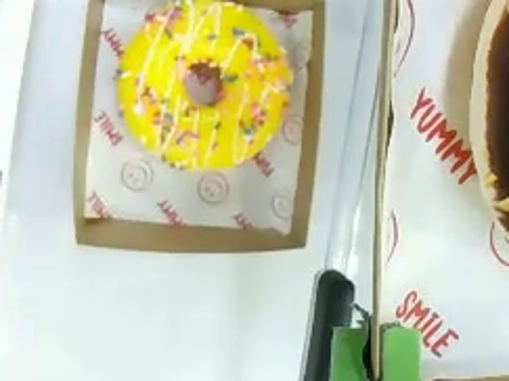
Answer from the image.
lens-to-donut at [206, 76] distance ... 40 centimeters.
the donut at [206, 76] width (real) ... 9 centimeters.
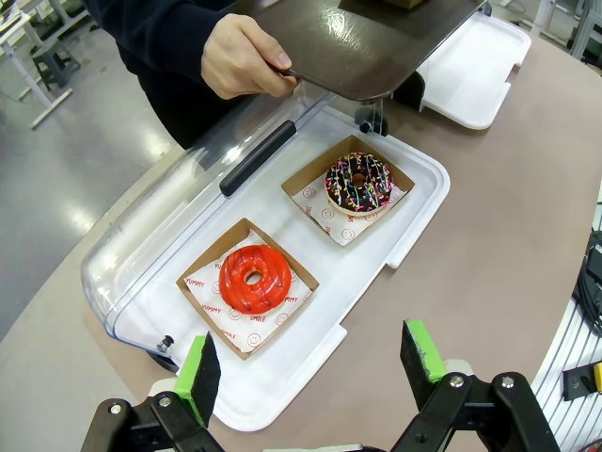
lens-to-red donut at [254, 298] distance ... 40 centimeters.
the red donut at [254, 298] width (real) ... 9 centimeters.
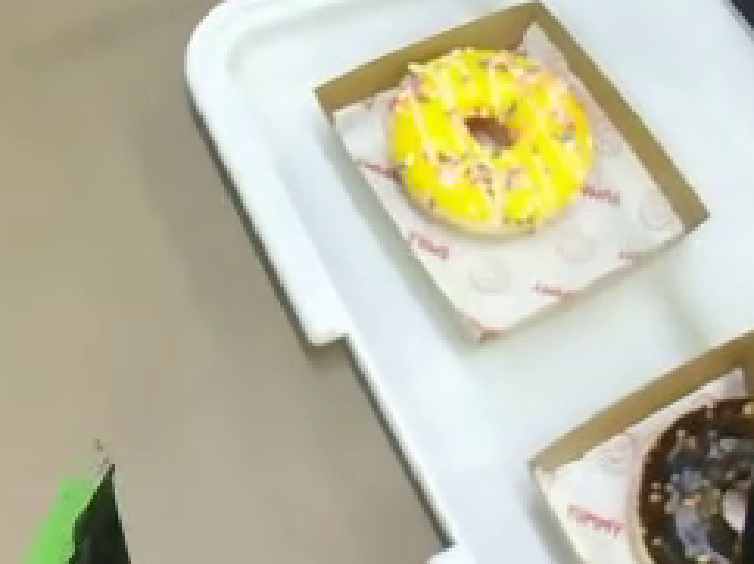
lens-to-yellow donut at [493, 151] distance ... 50 centimeters.
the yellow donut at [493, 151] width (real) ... 9 centimeters.
